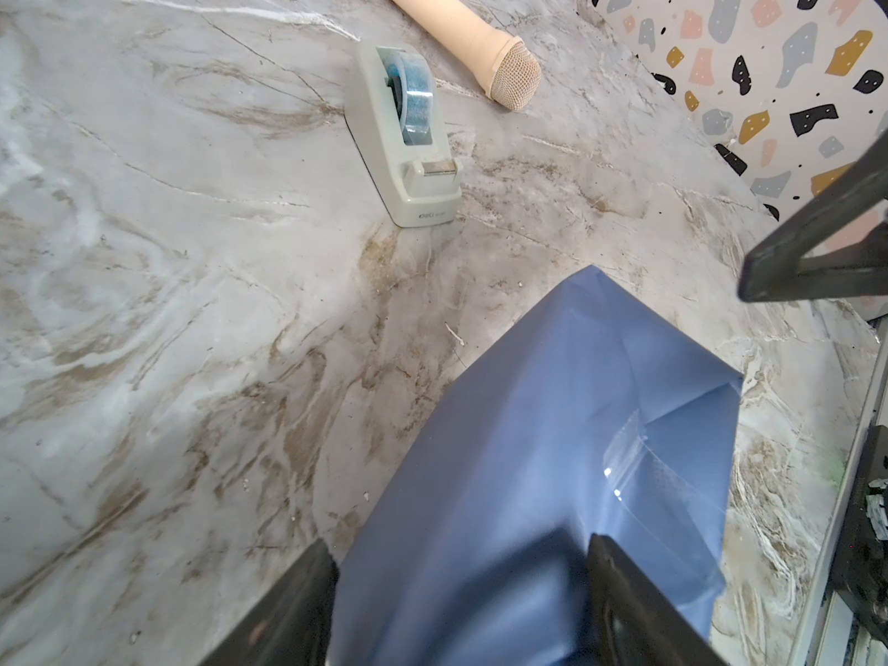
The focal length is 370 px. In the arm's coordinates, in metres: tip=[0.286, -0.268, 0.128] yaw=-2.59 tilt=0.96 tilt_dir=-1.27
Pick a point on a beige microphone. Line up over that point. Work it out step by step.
Beige microphone: pixel (497, 56)
Spot straight below the gripper: (459, 567)
Gap right in the image ~ 0.060 m
Gap up in the image ~ 0.365 m
Image right, in the arm's axes = (cos(yaw), sin(yaw)) = (cos(-2.59), sin(-2.59)) = (-0.852, -0.524)
Image up, in the arm's axes = (-sin(yaw), cos(yaw)) = (0.524, -0.852)
Move = gap right * image right + gap up * image up = 0.060 * (-0.852, -0.524) + 0.365 * (0.524, -0.852) = (0.140, -0.342) m
New position = tip + move = (0.286, -0.268) + (0.140, -0.342) = (0.426, -0.610) m
Length of the move = sqrt(0.140**2 + (-0.342)**2) = 0.370 m
Already lined up (within 0.02 m)? 0.370 >= 0.02, so no
